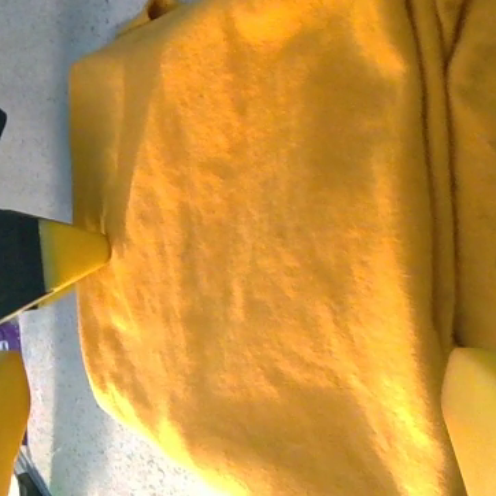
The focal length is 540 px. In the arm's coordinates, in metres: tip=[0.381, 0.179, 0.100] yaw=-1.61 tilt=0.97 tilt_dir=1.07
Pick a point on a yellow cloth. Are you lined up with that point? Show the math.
Yellow cloth: pixel (296, 155)
Going straight down, the gripper lands at: (466, 294)
Offset right in the picture ≈ -0.053 m
Offset up in the picture ≈ 0.035 m
Picture right, in the arm's axes = (cos(yaw), sin(yaw)) = (cos(-1.61), sin(-1.61)) = (-0.039, -0.999)
Picture up, in the arm's axes = (-sin(yaw), cos(yaw)) = (0.999, -0.039)
Move = offset right · picture right + offset up · picture up = -0.053 · (-0.039, -0.999) + 0.035 · (0.999, -0.039) = (0.037, 0.052) m
Goal = tip + move = (0.381, 0.179) + (0.037, 0.052) = (0.418, 0.231) m
Distance to move = √(0.037² + 0.052²) = 0.064 m
Lined up (within 0.02 m)? 0.064 ≥ 0.02, so no
